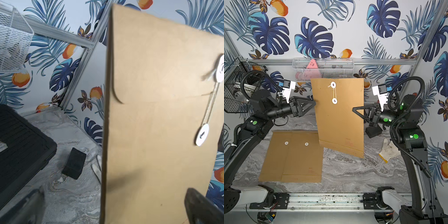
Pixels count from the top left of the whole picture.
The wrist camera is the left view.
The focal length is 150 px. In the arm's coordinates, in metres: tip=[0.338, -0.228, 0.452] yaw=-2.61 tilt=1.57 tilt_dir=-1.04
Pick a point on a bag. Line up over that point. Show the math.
Bag: at (158, 149)
Spot straight below the gripper: (104, 209)
Offset right in the picture ≈ 0.026 m
Offset up in the picture ≈ 0.035 m
Picture right, in the arm's axes = (cos(yaw), sin(yaw)) = (cos(-2.61), sin(-2.61)) = (-0.862, -0.507)
Picture up, in the arm's axes = (-sin(yaw), cos(yaw)) = (0.507, -0.862)
Move = offset right * picture right + offset up * picture up = 0.026 * (-0.862, -0.507) + 0.035 * (0.507, -0.862) = (-0.005, -0.043) m
Target = tip + move = (0.338, -0.228) + (-0.005, -0.043) = (0.333, -0.271) m
Length of the move = sqrt((-0.005)^2 + (-0.043)^2) = 0.043 m
Lined up already (within 0.02 m)? 0.043 >= 0.02, so no
